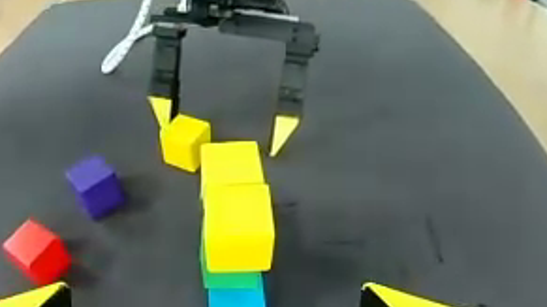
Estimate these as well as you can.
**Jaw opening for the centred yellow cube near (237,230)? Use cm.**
3 cm

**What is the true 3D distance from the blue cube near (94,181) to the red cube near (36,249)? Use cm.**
7 cm

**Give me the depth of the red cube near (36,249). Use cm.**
23 cm

